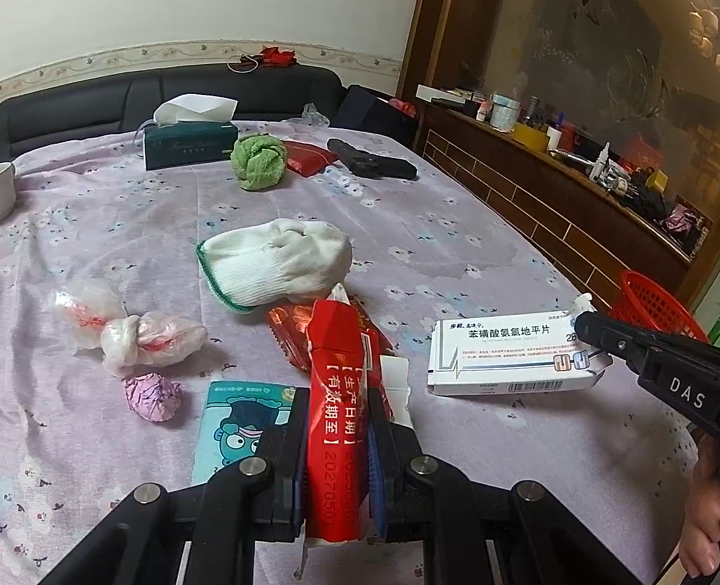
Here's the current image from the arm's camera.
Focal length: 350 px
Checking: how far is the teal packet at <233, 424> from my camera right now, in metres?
0.148 metres.
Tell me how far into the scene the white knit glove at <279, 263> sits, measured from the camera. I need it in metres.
0.216 metres.
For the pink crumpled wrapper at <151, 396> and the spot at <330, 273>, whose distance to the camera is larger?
The spot at <330, 273>.
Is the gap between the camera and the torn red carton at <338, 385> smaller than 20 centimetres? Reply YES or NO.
YES.
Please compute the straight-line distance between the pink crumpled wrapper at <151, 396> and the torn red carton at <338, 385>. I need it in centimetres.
11.2 centimetres.
